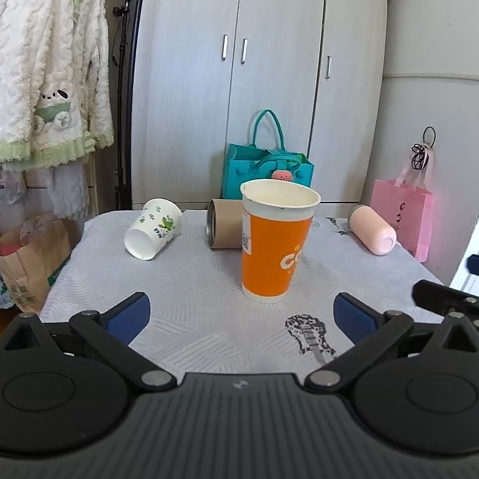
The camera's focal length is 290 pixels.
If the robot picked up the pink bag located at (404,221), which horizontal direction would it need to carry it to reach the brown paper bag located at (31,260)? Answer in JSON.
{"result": "left"}
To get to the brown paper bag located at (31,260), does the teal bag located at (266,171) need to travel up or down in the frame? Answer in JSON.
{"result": "down"}
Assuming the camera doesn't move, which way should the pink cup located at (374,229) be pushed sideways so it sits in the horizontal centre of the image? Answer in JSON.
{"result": "left"}
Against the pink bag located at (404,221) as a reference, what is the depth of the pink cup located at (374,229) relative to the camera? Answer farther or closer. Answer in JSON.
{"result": "closer"}
